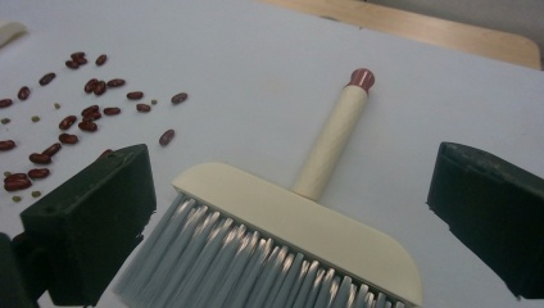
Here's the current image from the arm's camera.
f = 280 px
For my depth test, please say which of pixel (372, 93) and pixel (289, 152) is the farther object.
Pixel (372, 93) is further away.
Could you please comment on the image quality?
Slightly soft and grainy, with muted lighting.
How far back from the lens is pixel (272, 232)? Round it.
The camera is 16 centimeters from pixel (272, 232).
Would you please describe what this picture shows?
A cream-coloured brush with grey bristles lies on a pale table between two dark gripper fingers, with dark red beans and a few smaller bits scattered to the left.
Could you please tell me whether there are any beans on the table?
Yes, there are dark red beans scattered on the table.
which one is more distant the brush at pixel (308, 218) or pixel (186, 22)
Probably pixel (186, 22).
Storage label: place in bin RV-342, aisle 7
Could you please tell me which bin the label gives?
Bin RV-342
